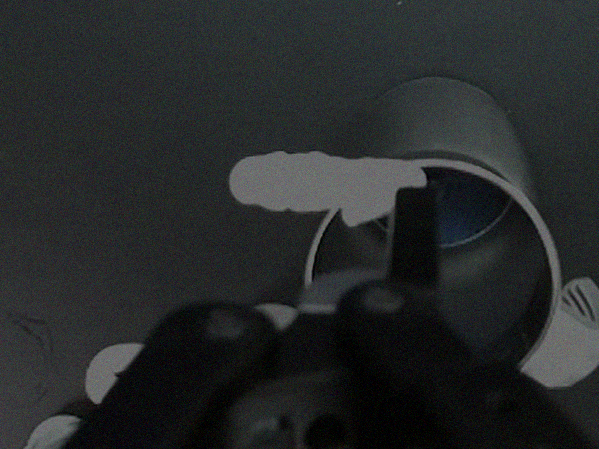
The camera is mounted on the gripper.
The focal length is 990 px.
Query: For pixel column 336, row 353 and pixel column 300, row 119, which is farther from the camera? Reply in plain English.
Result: pixel column 300, row 119
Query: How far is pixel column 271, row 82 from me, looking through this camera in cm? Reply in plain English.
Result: 55.6 cm from the camera.
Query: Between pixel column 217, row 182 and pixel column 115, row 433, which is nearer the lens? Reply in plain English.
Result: Looks like pixel column 115, row 433.
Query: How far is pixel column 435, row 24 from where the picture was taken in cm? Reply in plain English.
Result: Roughly 53.5 cm.
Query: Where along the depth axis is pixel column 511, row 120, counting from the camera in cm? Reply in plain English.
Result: 54.2 cm, roughly.
